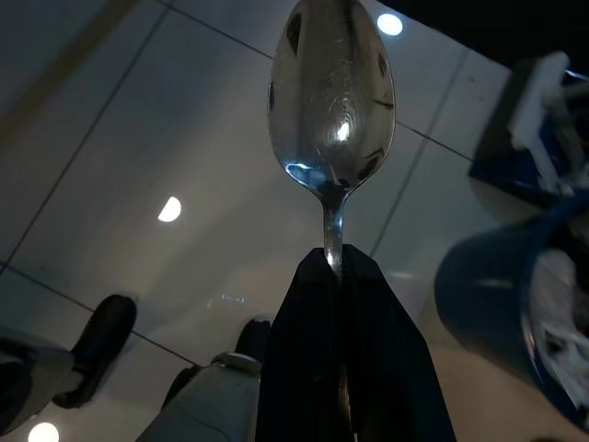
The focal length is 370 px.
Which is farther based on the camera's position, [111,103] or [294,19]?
[111,103]

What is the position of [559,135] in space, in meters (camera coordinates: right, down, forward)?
(0.493, -0.154, 0.705)

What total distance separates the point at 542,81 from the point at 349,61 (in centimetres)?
72.6

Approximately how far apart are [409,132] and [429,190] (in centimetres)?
11.9

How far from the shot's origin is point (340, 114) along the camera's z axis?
0.357 ft

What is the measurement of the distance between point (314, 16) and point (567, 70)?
77.3cm

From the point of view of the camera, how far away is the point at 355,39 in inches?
4.21

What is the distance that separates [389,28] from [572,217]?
0.507 m

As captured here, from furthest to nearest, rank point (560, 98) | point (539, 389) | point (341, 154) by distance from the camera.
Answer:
point (560, 98), point (539, 389), point (341, 154)

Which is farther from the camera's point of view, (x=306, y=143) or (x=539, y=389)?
(x=539, y=389)

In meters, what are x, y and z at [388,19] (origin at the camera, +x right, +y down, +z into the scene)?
(0.185, -0.400, 0.756)

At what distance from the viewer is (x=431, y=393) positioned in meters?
0.065

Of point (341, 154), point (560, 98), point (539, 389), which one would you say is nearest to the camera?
point (341, 154)

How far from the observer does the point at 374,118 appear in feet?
0.364

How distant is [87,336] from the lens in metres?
0.621

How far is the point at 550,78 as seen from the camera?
0.666m

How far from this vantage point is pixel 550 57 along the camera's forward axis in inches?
26.52

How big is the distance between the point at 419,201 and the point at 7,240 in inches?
29.41

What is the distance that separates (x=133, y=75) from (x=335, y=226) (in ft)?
2.436

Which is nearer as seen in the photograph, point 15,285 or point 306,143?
point 306,143

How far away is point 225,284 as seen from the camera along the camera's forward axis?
663 mm

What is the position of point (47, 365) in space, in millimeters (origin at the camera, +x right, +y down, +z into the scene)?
(-298, 176, 446)

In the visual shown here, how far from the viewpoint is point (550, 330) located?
43.2 cm
